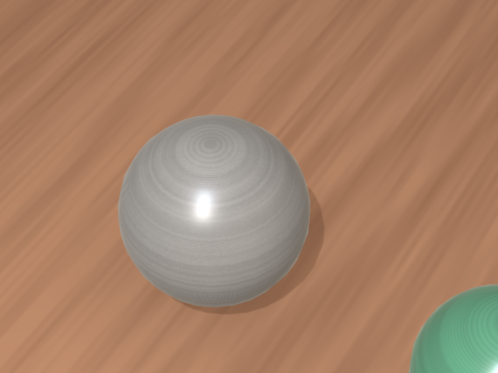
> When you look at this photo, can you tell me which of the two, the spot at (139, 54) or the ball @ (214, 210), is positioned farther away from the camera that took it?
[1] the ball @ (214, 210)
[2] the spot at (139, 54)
2
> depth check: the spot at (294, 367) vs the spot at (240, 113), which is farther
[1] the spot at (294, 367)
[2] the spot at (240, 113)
2
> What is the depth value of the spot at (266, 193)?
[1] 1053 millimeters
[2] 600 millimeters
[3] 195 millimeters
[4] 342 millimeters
4
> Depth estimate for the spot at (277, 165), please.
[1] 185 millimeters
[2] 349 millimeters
2
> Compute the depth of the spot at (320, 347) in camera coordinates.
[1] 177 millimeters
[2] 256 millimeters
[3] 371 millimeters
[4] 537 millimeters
3
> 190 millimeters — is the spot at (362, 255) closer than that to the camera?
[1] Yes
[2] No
2
